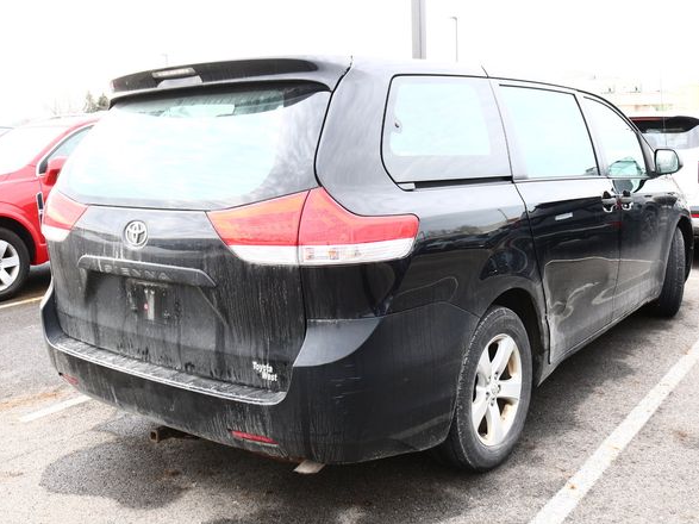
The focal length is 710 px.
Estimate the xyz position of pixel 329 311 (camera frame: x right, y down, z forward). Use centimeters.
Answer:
(-7, 16, 234)

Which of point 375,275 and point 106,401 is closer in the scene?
point 375,275

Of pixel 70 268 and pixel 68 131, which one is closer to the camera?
pixel 70 268

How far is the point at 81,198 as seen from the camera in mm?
2969

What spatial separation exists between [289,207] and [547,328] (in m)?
1.59

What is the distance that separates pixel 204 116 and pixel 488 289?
1310 millimetres

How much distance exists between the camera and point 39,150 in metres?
7.19

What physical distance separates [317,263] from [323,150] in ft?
1.32

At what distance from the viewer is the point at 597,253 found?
378 cm

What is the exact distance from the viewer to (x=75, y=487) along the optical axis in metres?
3.08

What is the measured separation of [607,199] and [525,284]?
1.13 m

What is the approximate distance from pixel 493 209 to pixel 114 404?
1.74 metres

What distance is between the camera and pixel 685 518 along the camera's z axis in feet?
8.88

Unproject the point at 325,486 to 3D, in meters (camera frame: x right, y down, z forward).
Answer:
(-0.10, 0.96, 3.03)

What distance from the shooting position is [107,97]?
10.6 feet

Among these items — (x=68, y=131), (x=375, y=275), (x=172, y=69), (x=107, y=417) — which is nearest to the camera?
(x=375, y=275)

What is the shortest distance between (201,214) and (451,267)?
927mm

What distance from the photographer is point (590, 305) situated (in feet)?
12.5

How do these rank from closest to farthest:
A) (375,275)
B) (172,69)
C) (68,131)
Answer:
(375,275)
(172,69)
(68,131)

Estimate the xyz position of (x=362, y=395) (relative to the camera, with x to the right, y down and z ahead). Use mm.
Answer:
(44, 447, 2366)

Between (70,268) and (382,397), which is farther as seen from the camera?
(70,268)

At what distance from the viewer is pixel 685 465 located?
314 centimetres

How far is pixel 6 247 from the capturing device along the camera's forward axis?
6857 mm
